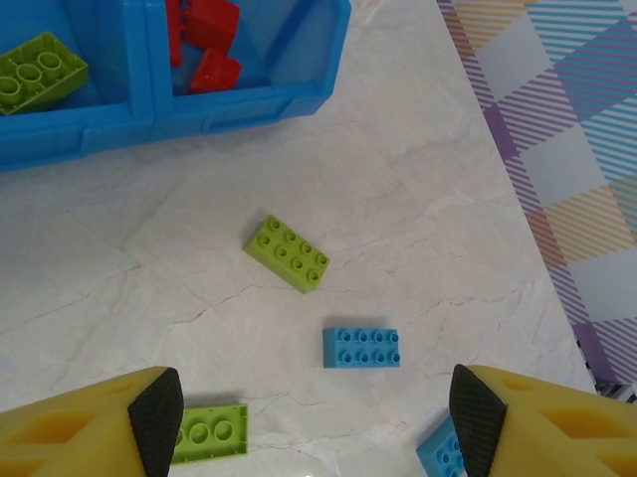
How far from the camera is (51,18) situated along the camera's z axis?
287 millimetres

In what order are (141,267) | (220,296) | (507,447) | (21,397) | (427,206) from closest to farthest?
(507,447)
(21,397)
(141,267)
(220,296)
(427,206)

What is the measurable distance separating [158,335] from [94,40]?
0.202 m

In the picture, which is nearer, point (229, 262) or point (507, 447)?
point (507, 447)

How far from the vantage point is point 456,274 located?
0.421 meters

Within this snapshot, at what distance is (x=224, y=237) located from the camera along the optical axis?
0.306 m

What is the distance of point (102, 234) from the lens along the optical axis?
26.4 centimetres

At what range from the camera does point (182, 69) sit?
328 mm

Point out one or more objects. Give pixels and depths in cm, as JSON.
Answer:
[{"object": "lime green brick", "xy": [287, 254], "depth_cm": 30.4}, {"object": "light blue brick", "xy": [360, 348], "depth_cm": 31.4}]

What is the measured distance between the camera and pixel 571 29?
1.642 ft

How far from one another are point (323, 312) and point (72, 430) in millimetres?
267

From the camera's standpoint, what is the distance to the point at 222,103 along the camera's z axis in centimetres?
27.5

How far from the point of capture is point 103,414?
2.62 inches

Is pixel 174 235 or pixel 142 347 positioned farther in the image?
pixel 174 235

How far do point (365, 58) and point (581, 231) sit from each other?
1.241 feet

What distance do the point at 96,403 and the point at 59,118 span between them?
205mm

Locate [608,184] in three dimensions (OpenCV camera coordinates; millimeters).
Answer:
(383, -72, 500)

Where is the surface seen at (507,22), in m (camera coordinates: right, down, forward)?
(0.282, -0.317, 0.562)
